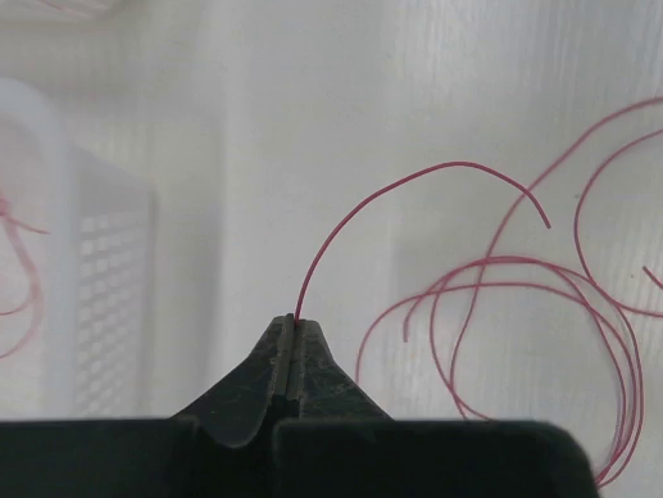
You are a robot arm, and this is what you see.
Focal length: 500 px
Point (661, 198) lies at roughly nine inches from the camera.
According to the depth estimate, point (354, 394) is three inches from the camera.
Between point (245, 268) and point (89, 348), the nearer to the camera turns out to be point (89, 348).
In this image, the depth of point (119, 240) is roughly ten inches.
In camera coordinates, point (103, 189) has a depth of nine inches.
